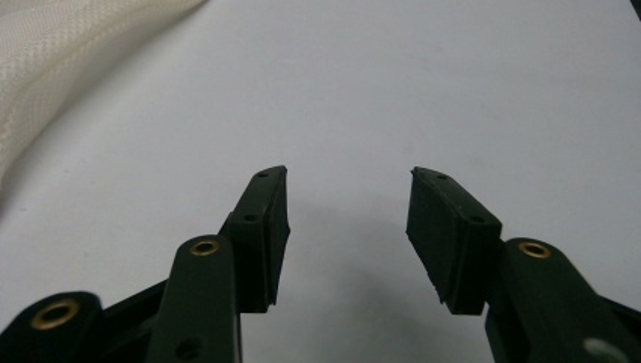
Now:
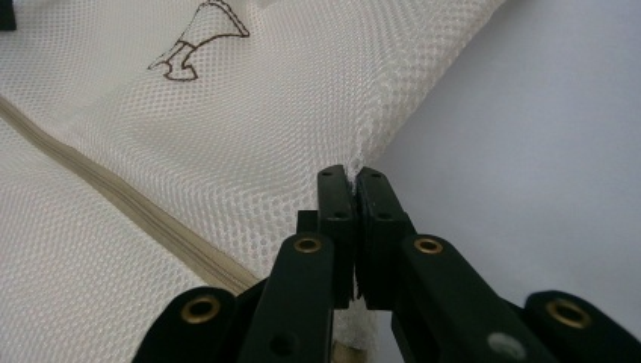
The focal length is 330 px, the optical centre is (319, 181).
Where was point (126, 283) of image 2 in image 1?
out of view
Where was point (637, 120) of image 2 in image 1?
[387, 88]
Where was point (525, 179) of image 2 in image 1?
[305, 141]
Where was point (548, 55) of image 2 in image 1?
[329, 50]
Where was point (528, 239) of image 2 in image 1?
[303, 186]
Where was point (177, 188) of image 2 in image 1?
out of view
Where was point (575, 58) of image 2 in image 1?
[348, 50]
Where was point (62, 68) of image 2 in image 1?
out of view
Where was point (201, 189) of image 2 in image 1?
out of view
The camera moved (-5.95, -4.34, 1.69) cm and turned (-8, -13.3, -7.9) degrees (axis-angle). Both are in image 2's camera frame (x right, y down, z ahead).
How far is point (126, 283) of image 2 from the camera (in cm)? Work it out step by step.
Match in image 1: out of view, so can't triangulate
Estimated depth ~ 15.1 cm
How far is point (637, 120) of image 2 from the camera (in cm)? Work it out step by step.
Match in image 1: (387, 88)
Lens distortion: small
Without the rotation = (387, 88) rotated by (8, 13.3, 7.9) degrees = (496, 43)
Disparity in x = 496 - 637 = -141 px
Pixels from centre = 496 - 319 = 177 px
Depth = (focal length * move right - pixels from centre * move ahead) / disparity = (330 * (-5.95) - 177 * 1.69) / (-141) = (-1963.5 - 299.13) / (-141) = -2262.63 / (-141) = 16.0 cm
